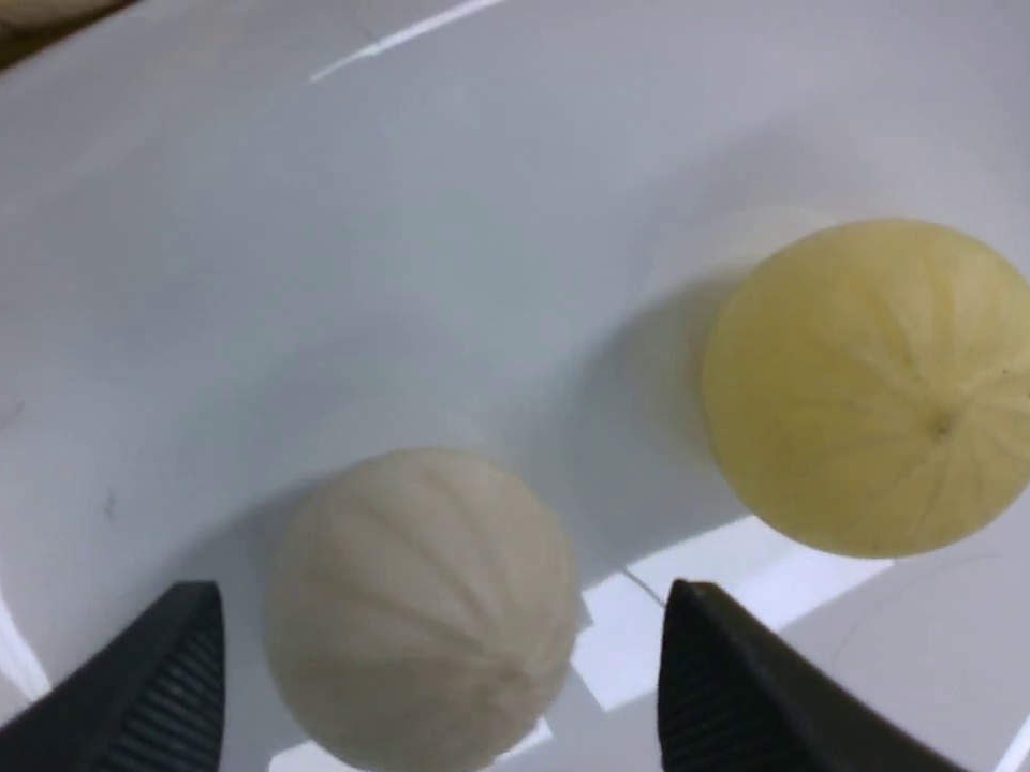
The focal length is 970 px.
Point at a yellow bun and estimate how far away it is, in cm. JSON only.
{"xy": [881, 387], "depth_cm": 14.5}
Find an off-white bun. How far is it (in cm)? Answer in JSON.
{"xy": [420, 611], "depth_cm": 13.8}
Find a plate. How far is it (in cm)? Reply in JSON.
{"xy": [145, 267], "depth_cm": 15.4}
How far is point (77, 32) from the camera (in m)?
0.136
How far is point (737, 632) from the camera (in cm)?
10.1
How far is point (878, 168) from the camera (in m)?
0.178
